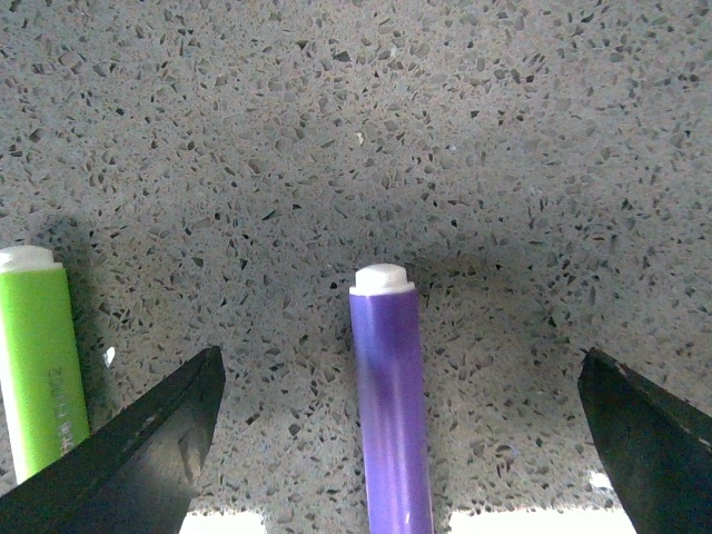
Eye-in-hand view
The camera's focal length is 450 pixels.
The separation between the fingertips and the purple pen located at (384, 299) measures 16 millimetres.
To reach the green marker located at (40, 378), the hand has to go left.
